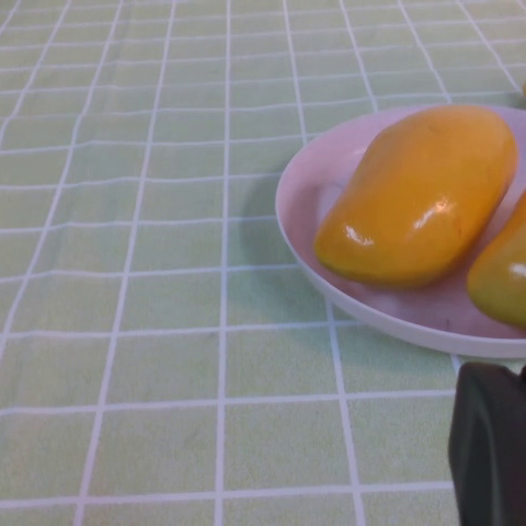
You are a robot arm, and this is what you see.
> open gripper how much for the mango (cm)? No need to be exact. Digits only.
6
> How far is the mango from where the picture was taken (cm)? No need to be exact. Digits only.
28
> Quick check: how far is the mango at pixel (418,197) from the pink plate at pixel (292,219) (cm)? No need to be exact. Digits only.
8
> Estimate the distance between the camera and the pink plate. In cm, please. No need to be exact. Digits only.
34
